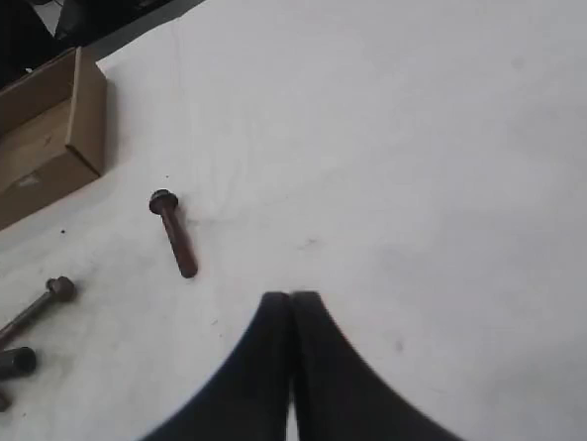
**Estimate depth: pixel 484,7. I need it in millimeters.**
Close to 333 mm.

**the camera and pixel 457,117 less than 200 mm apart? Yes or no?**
No.

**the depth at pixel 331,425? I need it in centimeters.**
6.7 cm from the camera.

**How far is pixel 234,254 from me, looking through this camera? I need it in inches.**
Looks like 11.9 in.

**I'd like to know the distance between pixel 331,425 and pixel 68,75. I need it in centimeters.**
approx 52.0 cm

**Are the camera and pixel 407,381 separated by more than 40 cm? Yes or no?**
No.

